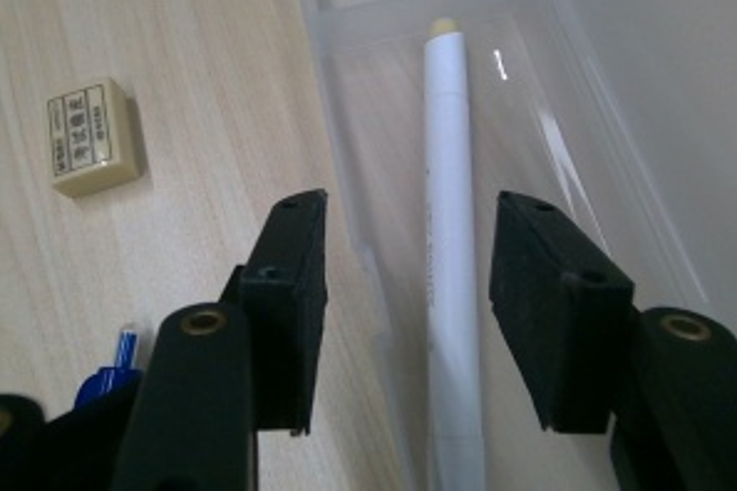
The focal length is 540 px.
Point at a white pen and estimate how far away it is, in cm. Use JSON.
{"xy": [455, 385], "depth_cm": 12.7}
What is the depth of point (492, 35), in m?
0.18
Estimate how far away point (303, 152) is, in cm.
16.7
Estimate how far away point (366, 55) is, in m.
0.18
